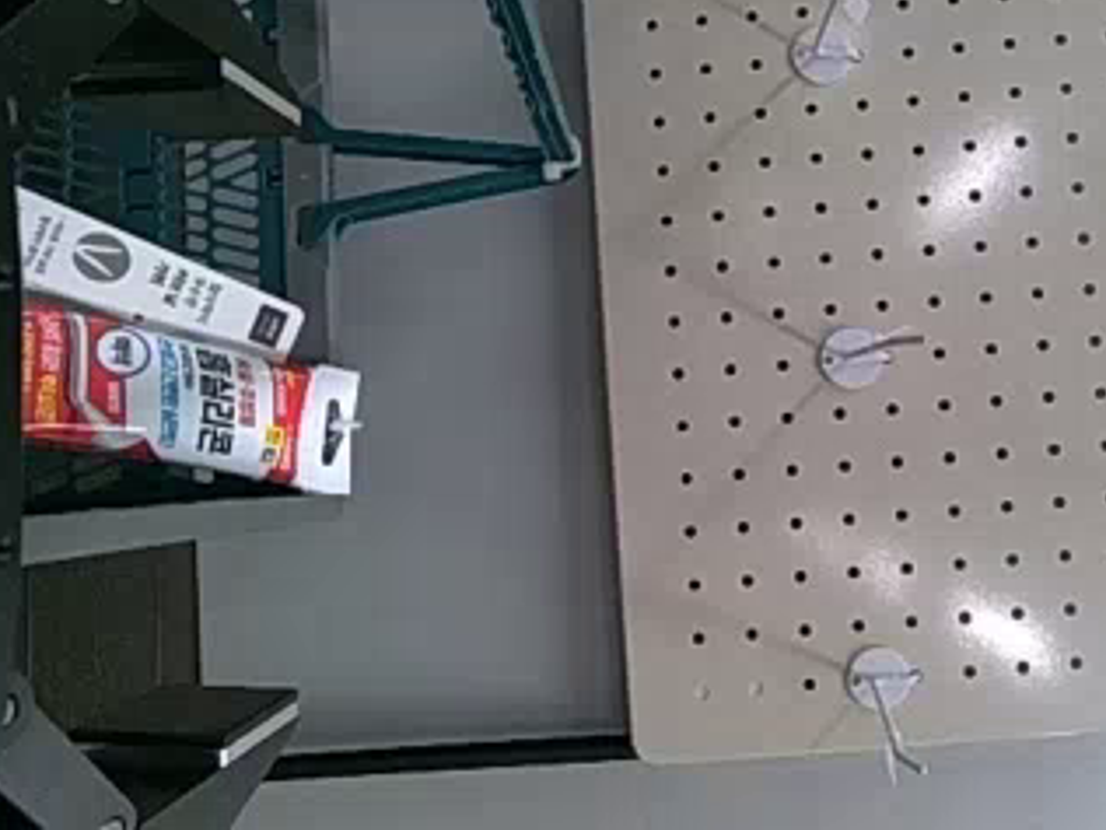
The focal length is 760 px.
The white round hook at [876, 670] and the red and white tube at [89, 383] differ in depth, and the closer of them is the red and white tube.
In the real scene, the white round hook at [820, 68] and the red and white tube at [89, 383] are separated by fifteen inches, point to point.
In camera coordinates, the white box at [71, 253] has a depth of ten inches.
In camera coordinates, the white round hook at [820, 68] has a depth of seventeen inches.
